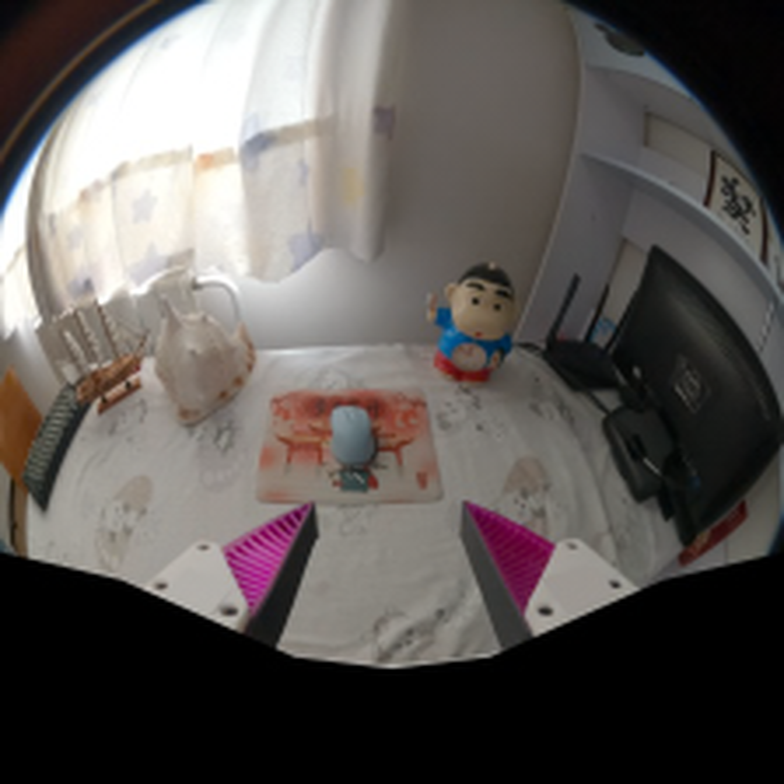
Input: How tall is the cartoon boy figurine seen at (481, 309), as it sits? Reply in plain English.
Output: It's 20.8 cm tall.
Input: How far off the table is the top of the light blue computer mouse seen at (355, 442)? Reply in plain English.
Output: It reaches 4.7 cm.
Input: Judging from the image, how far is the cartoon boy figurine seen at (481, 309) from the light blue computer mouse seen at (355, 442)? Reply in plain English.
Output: About 27.4 cm, straight-line.
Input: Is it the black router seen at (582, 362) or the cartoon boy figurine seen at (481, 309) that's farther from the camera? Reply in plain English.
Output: I think the black router.
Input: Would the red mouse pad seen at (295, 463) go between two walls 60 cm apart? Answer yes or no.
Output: Yes
